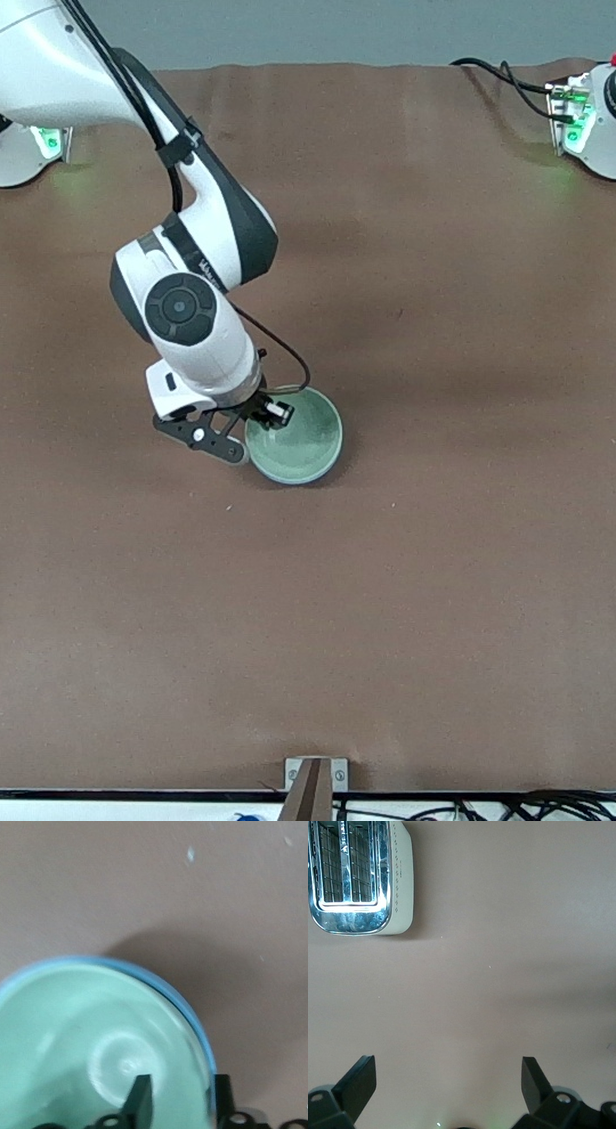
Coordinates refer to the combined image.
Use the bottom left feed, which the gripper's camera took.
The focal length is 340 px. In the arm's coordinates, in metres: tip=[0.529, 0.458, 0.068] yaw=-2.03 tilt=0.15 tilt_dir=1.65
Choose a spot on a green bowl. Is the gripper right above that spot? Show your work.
Green bowl: at (55, 1047)
Where the gripper would land: (191, 1063)
Gap right in the picture ≈ -0.084 m
Gap up in the picture ≈ 0.007 m
Picture right, in the arm's axes = (cos(yaw), sin(yaw)) = (cos(-2.03), sin(-2.03)) = (-0.443, -0.896)
Picture up, in the arm's axes = (-sin(yaw), cos(yaw)) = (0.896, -0.443)
Move = gap right × picture right + gap up × picture up = -0.084 × (-0.443, -0.896) + 0.007 × (0.896, -0.443) = (0.043, 0.072) m
Goal = tip + move = (0.529, 0.458) + (0.043, 0.072) = (0.572, 0.530) m
Distance to move = √(0.043² + 0.072²) = 0.084 m
Lined up (within 0.02 m)? 0.084 ≥ 0.02, so no
